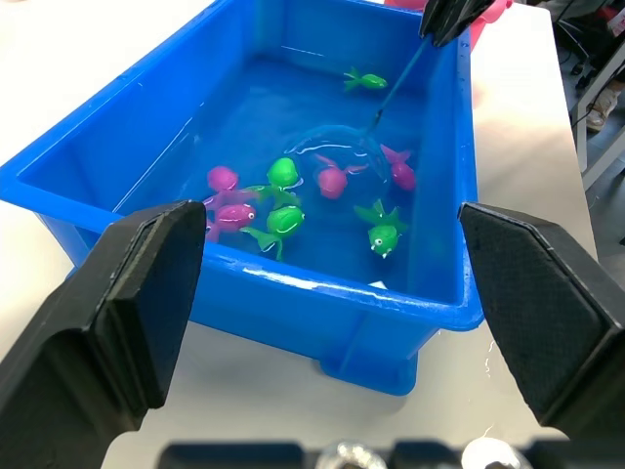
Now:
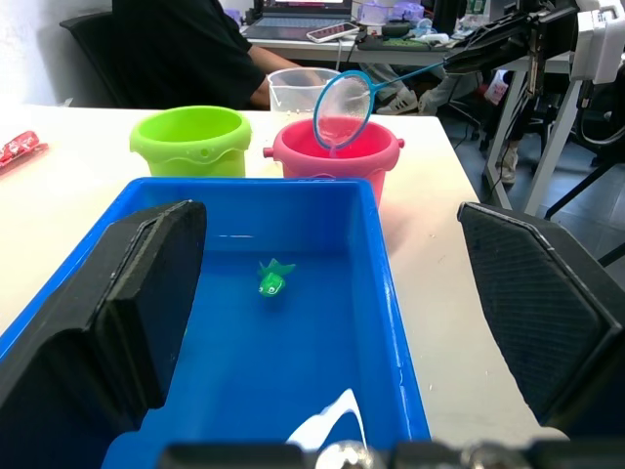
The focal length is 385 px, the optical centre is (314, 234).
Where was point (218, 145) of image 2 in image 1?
out of view
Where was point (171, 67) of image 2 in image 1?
out of view
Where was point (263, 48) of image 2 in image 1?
out of view
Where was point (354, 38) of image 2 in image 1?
out of view
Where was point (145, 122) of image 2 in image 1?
out of view
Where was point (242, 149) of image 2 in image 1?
out of view
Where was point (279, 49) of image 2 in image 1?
out of view
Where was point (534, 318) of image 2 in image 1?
on the gripper
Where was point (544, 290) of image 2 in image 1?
on the gripper
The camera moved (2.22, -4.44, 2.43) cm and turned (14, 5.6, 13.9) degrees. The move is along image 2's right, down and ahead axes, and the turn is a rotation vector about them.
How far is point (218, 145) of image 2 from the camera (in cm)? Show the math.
Match in image 1: out of view, so can't triangulate
Depth ≈ 34.1 cm
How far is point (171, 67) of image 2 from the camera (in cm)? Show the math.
Match in image 1: out of view, so can't triangulate
Depth ≈ 92.7 cm
